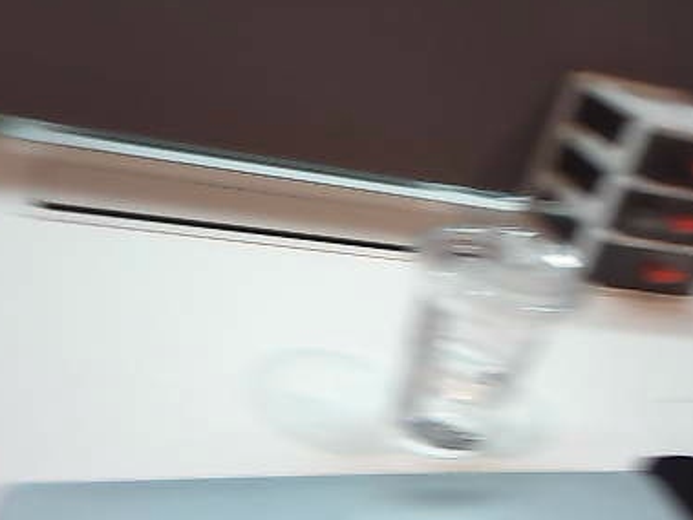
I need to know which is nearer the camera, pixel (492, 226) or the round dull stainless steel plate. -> no round dull stainless steel plate visible
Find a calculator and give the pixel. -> calculator not found
